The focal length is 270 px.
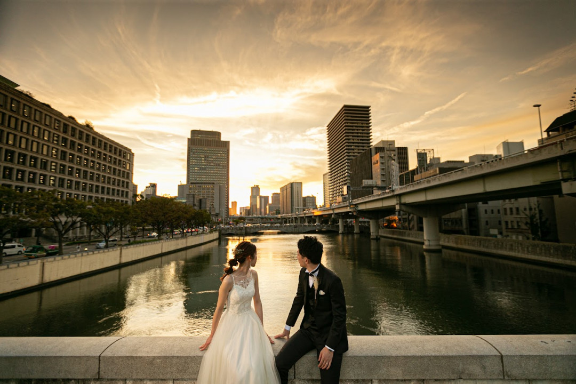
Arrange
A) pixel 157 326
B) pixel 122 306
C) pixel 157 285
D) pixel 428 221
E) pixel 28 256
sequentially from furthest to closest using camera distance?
1. pixel 428 221
2. pixel 28 256
3. pixel 157 285
4. pixel 122 306
5. pixel 157 326

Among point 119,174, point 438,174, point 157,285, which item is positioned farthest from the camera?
point 119,174

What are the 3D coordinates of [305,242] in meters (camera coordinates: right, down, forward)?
(0.27, 0.76, 4.01)

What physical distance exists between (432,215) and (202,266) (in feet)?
116

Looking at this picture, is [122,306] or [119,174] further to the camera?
[119,174]

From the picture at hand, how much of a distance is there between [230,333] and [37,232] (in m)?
63.5

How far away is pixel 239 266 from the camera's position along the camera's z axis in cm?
420

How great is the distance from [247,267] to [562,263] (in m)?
33.7

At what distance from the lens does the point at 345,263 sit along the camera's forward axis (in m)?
33.8

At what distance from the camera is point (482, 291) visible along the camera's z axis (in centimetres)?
1939

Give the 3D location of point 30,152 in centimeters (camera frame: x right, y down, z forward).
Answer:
(-4955, -764, 5134)

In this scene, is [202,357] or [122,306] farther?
[122,306]

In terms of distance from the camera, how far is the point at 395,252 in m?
42.8

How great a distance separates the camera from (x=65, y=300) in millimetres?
18641

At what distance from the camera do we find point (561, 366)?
11.5 feet

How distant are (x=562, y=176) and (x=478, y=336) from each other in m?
22.4

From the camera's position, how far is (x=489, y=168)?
24.5m

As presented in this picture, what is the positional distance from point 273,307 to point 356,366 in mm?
14035

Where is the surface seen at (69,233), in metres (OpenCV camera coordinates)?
(-46.76, 8.94, 57.06)

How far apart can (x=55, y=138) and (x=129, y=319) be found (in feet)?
203

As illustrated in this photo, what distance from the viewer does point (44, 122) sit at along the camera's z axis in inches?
2154

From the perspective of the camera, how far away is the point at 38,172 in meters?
52.7

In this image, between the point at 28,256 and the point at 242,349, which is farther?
the point at 28,256
